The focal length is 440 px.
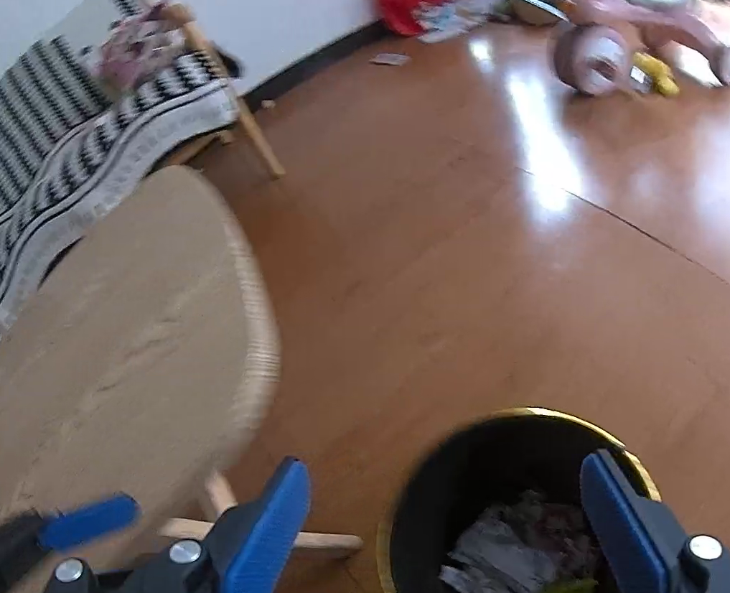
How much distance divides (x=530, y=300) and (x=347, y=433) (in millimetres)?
390

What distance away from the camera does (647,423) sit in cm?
52.2

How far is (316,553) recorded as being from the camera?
52.9 centimetres

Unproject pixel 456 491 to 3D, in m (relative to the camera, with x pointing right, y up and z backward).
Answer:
(0.096, -0.215, -0.446)

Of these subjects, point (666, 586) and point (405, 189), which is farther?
point (405, 189)

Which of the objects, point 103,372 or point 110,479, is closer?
point 110,479

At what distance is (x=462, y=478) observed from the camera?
0.441 meters

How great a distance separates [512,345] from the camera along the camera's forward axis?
69.1 cm

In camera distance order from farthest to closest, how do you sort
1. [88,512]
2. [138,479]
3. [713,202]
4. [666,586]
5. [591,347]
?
[713,202] > [591,347] > [138,479] > [88,512] > [666,586]

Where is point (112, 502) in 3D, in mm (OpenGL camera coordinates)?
(-139, -100, -186)

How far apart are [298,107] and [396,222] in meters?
0.972

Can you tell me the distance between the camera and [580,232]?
778 millimetres

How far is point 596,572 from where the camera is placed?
385 mm

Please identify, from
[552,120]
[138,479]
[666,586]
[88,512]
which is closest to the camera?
[666,586]

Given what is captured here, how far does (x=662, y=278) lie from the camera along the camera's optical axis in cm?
65.1

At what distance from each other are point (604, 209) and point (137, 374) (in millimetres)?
850

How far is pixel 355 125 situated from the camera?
1.369 meters

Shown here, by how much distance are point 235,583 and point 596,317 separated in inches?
28.33

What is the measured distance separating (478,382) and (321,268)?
46.3 centimetres

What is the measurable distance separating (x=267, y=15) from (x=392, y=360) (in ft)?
5.517

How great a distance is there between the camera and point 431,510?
0.422 meters

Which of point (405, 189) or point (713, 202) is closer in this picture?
point (713, 202)

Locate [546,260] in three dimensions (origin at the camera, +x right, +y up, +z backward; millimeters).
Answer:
(333, 73, -769)
